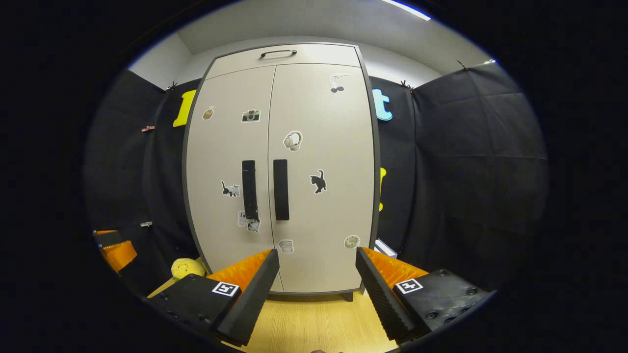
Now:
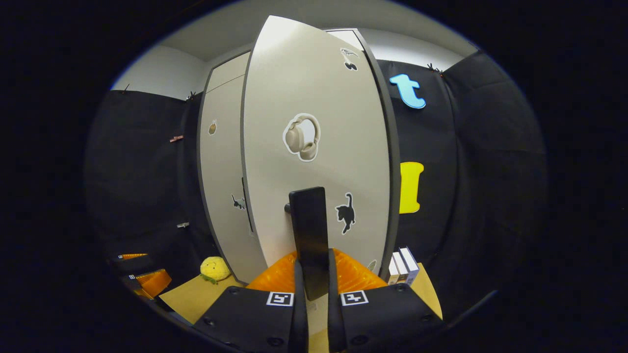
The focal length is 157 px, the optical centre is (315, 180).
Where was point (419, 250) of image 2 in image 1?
hidden
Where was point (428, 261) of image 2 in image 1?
hidden
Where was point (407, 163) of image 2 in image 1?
hidden
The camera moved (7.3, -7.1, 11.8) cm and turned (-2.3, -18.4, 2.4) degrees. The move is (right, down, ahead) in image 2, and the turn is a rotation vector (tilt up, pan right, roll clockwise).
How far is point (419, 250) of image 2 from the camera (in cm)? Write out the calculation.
In image 1: hidden, so can't triangulate
Depth by eye ≈ 63.9 cm
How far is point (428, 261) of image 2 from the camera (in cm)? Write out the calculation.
In image 1: hidden, so can't triangulate
Depth by eye ≈ 63.9 cm
